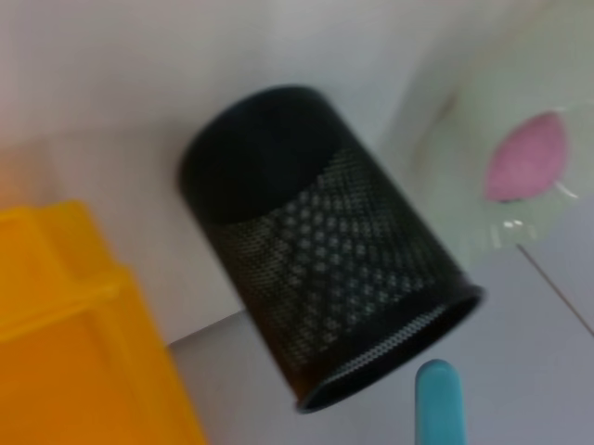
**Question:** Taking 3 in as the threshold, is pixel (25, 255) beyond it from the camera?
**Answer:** Yes.

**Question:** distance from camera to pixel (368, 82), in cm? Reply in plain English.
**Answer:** Pixel (368, 82) is at a depth of 24.7 cm.

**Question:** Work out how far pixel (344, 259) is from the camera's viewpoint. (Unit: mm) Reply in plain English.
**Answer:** The depth of pixel (344, 259) is 185 mm.

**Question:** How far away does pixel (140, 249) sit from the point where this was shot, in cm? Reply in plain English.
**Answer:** Measured from the camera, pixel (140, 249) is 26.5 cm away.

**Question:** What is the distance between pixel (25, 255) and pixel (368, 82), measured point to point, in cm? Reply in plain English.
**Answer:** The 3D distance between pixel (25, 255) and pixel (368, 82) comes to 15.8 cm.

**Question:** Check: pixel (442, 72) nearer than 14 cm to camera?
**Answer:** No.

